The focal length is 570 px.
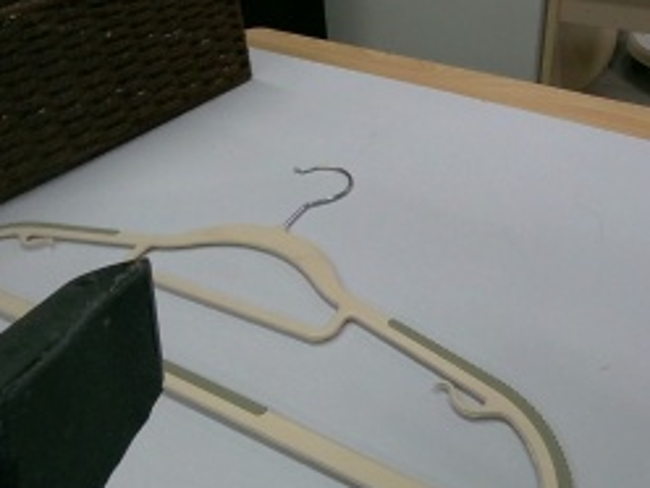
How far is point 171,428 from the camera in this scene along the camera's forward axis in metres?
0.267

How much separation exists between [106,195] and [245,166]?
0.105 metres

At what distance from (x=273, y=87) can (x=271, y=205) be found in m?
0.200

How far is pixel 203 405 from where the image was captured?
0.274 m

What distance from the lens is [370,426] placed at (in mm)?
254

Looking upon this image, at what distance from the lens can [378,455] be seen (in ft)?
0.794

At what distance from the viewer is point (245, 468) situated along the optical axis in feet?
0.807

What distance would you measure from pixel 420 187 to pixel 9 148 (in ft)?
0.983

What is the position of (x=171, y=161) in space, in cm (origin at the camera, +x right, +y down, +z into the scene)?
(-12.2, -6.6, 46.8)

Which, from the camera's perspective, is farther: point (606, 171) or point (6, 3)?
point (6, 3)

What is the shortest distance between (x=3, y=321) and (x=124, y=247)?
0.080 metres

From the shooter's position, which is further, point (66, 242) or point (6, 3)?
point (6, 3)

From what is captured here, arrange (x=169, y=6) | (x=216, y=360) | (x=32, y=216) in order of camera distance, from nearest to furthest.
(x=216, y=360) < (x=32, y=216) < (x=169, y=6)

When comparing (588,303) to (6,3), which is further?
(6,3)

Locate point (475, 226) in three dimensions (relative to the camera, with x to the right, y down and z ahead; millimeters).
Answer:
(96, -11, 354)

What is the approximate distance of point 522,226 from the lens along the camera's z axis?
0.347 meters

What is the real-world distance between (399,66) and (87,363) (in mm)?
587

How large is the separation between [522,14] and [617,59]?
27.07 inches

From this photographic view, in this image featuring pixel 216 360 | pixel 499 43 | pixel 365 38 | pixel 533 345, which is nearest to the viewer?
pixel 533 345

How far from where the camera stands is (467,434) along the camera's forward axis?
9.59 inches

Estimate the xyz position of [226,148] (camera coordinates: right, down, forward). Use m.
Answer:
(-0.079, -0.078, 0.473)

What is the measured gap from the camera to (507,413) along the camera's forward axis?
247mm

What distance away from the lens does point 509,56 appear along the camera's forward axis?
151.5 cm
